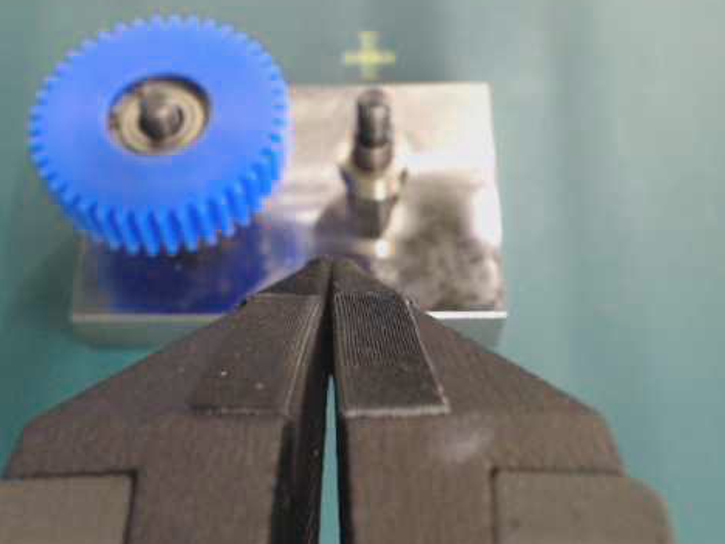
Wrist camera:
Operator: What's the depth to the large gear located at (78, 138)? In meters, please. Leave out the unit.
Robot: 0.312
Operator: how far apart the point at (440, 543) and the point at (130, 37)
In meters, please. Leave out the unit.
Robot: 0.290
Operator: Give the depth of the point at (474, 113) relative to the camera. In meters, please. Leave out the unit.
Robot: 0.373
